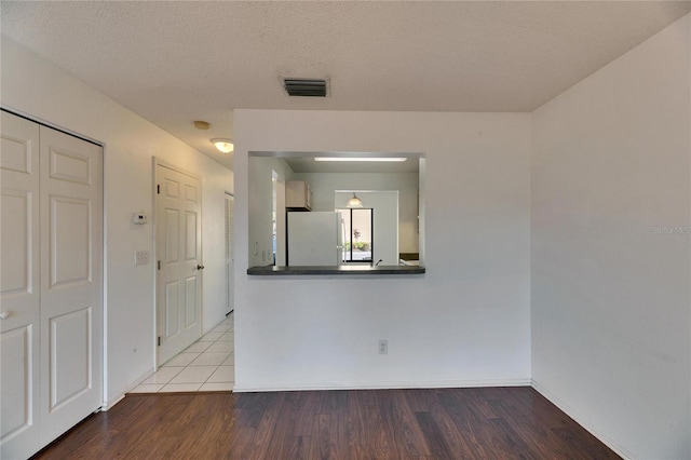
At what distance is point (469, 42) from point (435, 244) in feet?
4.60

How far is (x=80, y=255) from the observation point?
1882mm

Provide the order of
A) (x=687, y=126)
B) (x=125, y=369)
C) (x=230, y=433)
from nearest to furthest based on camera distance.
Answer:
1. (x=687, y=126)
2. (x=230, y=433)
3. (x=125, y=369)

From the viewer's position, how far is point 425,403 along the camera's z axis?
2102 millimetres

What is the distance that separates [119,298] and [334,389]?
1846 millimetres

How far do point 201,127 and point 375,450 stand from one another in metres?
2.87

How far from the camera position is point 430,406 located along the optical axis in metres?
2.06

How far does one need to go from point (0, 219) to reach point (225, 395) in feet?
5.79

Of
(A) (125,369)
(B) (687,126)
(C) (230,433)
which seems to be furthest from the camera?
(A) (125,369)

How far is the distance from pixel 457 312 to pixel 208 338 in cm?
288

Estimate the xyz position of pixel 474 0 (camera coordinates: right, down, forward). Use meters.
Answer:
(0.56, -0.99, 1.20)

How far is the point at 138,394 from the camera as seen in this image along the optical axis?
87.5 inches

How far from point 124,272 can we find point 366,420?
2.17 m

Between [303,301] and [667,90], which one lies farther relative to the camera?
[303,301]

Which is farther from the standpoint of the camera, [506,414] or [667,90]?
[506,414]

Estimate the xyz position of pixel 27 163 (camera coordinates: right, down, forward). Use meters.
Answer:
(-1.77, -0.37, 1.55)

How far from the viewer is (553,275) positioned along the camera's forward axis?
2094 mm

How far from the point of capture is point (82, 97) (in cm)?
186

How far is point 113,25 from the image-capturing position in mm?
1338

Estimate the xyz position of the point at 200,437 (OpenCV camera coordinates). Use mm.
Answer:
(-913, 1306, 1751)

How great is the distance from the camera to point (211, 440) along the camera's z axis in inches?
68.2

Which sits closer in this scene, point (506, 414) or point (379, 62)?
point (379, 62)

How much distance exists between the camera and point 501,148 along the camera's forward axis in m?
2.33
